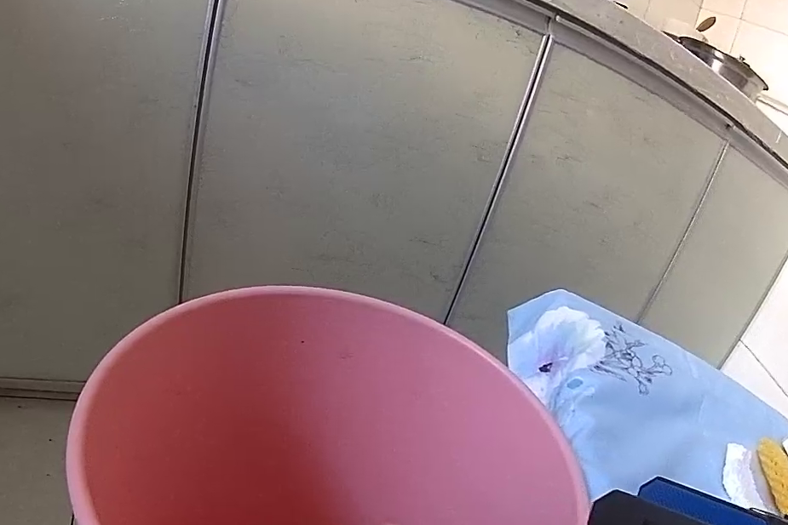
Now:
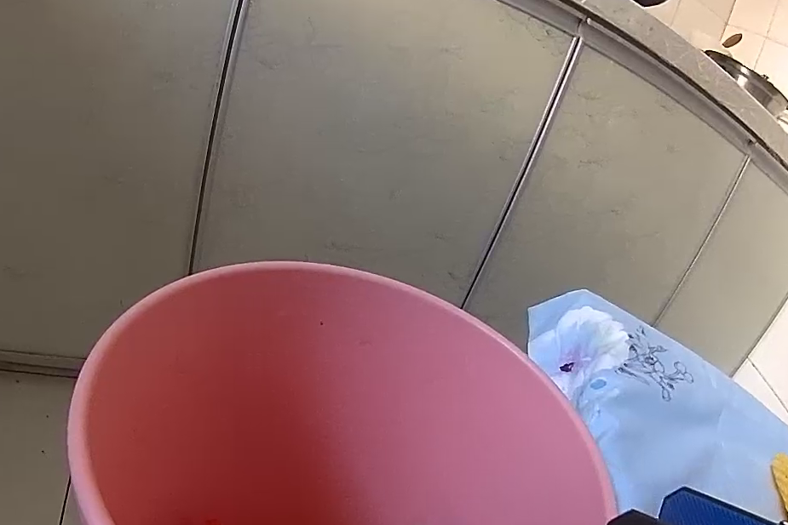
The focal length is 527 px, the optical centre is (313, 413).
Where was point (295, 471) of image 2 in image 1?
[288, 483]
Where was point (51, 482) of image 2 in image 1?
[57, 504]
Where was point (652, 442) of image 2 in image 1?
[629, 437]
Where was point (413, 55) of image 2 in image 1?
[385, 66]
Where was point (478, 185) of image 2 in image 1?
[457, 188]
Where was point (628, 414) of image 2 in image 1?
[604, 411]
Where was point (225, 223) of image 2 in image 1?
[211, 242]
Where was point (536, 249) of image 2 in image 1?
[519, 248]
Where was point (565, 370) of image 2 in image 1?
[544, 371]
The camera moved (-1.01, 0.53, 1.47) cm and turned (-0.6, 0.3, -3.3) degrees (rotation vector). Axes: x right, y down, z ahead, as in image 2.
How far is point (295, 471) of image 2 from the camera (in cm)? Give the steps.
Match in image 1: (288, 483)
Lens distortion: small
Without the rotation = (288, 483) rotated by (0.6, -0.3, 3.3) degrees = (281, 476)
Shift in x = 281 - 295 = -14 px
Pixels from centre = 281 - 313 = -32 px
Depth = (focal length × move right - pixels from centre × move ahead) / shift = (527 × (-1.01) - (-32) × 1.47) / (-14) = (-532.27 - (-47.04)) / (-14) = -485.23 / (-14) = 34.7 cm
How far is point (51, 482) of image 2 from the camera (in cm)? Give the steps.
Match in image 1: (57, 504)
Lens distortion: too large to triangulate
Estimated depth ≈ 65.5 cm
